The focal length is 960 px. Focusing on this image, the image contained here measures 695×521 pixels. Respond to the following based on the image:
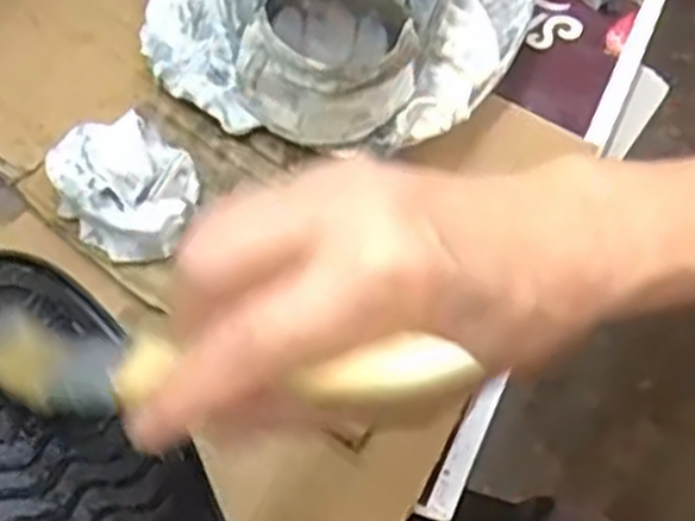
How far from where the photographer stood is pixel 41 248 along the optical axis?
416mm

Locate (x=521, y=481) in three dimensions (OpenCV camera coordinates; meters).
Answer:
(0.218, 0.276, 1.207)

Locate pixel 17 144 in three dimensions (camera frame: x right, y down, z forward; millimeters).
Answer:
(-150, -53, 427)

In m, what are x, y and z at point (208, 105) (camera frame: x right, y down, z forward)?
(-0.064, -0.072, 0.438)

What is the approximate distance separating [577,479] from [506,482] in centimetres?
10.5

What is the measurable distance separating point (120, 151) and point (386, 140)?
0.118m

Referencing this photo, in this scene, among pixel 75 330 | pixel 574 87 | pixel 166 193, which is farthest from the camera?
pixel 574 87

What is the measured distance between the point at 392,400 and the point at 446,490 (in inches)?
6.92

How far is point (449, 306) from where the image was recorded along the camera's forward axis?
23.9 centimetres

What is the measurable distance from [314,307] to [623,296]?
94 mm

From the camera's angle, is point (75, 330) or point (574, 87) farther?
point (574, 87)

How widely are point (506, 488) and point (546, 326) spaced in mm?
976

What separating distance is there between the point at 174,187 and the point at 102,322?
0.364 ft

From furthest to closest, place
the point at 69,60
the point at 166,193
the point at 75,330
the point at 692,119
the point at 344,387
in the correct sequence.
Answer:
the point at 692,119 → the point at 69,60 → the point at 166,193 → the point at 75,330 → the point at 344,387

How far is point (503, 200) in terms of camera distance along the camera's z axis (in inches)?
10.73

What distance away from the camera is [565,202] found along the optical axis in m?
0.284

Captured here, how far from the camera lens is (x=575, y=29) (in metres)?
0.514

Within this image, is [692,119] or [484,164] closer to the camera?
[484,164]

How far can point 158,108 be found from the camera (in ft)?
1.475

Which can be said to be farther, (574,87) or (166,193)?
(574,87)

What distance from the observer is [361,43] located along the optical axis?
438 mm

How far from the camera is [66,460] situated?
0.897ft

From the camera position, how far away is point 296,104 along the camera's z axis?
0.412 metres
